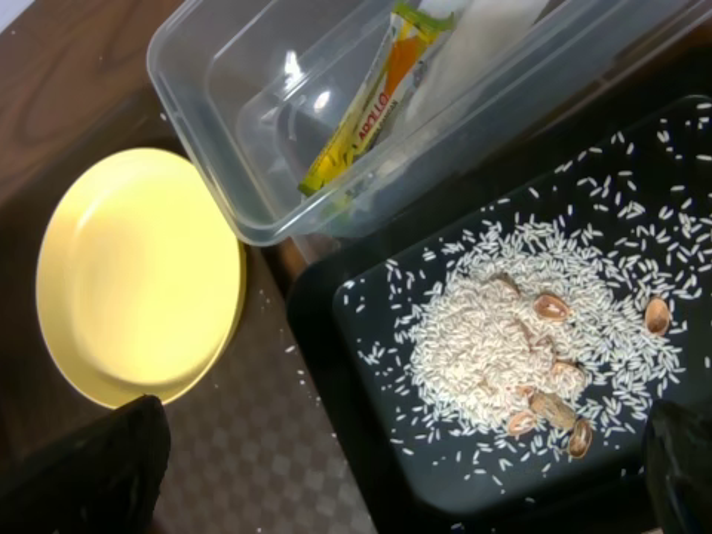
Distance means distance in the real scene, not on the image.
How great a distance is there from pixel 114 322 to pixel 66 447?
0.33 metres

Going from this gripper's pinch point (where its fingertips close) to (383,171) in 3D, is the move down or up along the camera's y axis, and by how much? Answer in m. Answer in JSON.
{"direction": "up", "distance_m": 0.076}

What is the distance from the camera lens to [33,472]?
7.2cm

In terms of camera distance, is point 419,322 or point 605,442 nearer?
point 605,442

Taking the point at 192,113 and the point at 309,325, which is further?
the point at 309,325

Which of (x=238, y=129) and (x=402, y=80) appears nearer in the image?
(x=402, y=80)

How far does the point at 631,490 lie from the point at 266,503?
221 mm

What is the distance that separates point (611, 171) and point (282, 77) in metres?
0.21

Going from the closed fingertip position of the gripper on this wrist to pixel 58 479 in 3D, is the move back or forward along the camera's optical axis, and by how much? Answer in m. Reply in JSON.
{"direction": "back", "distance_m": 0.023}

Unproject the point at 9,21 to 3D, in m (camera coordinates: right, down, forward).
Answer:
(-0.304, -0.217, 0.450)

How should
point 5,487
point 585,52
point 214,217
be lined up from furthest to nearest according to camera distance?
1. point 214,217
2. point 585,52
3. point 5,487

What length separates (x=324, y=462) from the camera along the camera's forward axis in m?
0.31

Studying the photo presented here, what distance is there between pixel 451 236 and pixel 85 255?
11.40 inches

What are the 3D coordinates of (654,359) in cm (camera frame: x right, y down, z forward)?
(15.5, 4.8, 23.6)

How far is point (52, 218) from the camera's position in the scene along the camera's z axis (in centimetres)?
38.7

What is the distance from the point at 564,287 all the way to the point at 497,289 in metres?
0.04

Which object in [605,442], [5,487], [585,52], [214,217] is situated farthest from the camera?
[214,217]

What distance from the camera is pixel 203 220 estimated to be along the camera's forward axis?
0.35 meters

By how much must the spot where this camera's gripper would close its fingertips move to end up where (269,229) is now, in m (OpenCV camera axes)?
(-0.047, -0.051, 0.125)

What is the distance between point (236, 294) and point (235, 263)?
0.02 meters

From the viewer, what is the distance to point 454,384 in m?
0.27

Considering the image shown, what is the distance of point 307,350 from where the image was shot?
29.8 centimetres

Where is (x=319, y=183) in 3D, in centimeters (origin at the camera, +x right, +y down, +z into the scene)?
(-1.9, -4.6, 26.7)

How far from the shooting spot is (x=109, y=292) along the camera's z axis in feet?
1.26

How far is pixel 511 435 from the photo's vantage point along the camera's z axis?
0.26 metres

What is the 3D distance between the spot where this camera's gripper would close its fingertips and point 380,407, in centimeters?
20.8

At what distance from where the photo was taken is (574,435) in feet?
0.82
